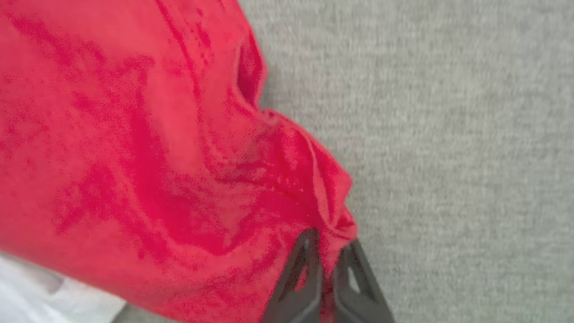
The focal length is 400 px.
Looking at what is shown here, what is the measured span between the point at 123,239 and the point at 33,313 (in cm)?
3.5

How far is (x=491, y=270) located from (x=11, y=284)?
141 millimetres

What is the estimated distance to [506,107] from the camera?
0.364 feet

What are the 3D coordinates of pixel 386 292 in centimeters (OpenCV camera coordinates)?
(3.0, 3.9, 11.3)

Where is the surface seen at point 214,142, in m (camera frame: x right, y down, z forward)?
(-0.020, -0.005, 0.111)

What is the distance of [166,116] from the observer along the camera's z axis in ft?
0.38

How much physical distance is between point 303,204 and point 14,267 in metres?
0.09

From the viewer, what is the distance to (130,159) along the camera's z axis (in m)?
0.12

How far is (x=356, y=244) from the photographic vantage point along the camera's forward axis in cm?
9.4

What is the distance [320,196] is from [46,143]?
87mm

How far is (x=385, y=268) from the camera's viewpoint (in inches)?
4.46

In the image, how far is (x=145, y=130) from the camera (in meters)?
0.12

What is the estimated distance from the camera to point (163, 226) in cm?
11.6

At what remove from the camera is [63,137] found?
0.12 metres

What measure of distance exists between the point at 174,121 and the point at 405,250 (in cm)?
7.6

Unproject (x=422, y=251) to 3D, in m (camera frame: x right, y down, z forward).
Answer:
(0.040, 0.027, 0.112)

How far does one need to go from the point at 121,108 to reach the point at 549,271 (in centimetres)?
13.4

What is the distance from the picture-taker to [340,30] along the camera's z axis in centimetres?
11.9
